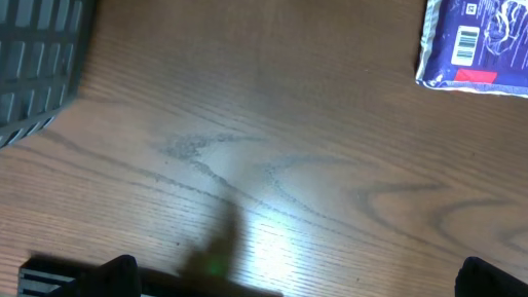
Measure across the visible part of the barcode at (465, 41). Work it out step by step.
Physical size ≈ 3.3 cm
Endpoints: (461, 65), (469, 26)
Size in the image = √((469 - 461)² + (65 - 26)²) = 40 px
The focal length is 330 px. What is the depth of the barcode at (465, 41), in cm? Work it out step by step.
Depth = focal length × physical size / size in the image = 330 × 3.3 / 40 = 27.2 cm
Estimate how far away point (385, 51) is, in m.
0.347
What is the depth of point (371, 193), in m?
0.386
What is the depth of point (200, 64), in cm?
33.7
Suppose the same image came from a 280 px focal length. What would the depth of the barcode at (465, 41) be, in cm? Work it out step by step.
Depth = focal length × physical size / size in the image = 280 × 3.3 / 40 = 23.1 cm
